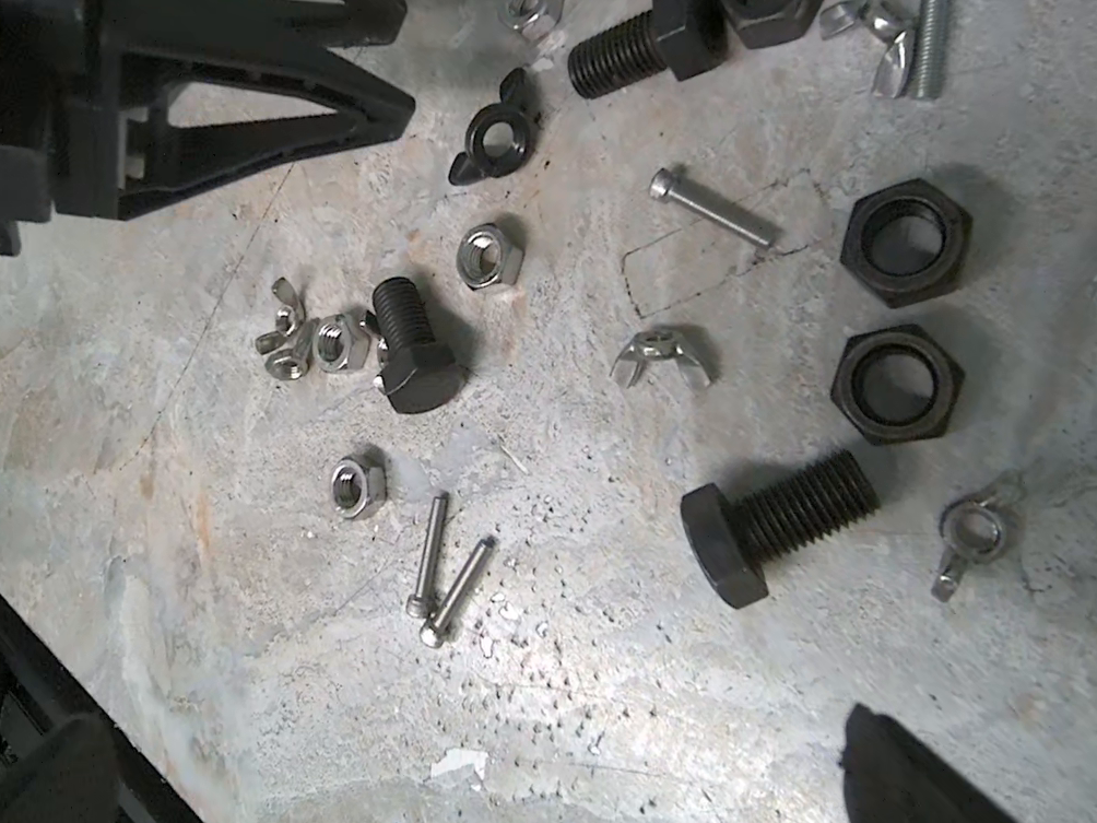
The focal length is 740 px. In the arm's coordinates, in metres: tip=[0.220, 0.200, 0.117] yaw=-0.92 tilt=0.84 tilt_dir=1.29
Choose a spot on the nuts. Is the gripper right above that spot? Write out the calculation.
Nuts: pixel (486, 251)
Where the gripper would land: (705, 625)
Error right in the picture ≈ -0.064 m
Error up in the picture ≈ 0.101 m
Picture right, in the arm's axes = (cos(yaw), sin(yaw)) = (cos(-0.92), sin(-0.92)) = (0.606, -0.796)
Picture up, in the arm's axes = (-sin(yaw), cos(yaw)) = (0.796, 0.606)
Move = error right * picture right + error up * picture up = -0.064 * (0.606, -0.796) + 0.101 * (0.796, 0.606) = (0.042, 0.112) m
New position = tip + move = (0.220, 0.200) + (0.042, 0.112) = (0.262, 0.312) m
Distance to move = sqrt(0.042^2 + 0.112^2) = 0.120 m
Lined up (within 0.02 m)? 0.120 >= 0.02, so no
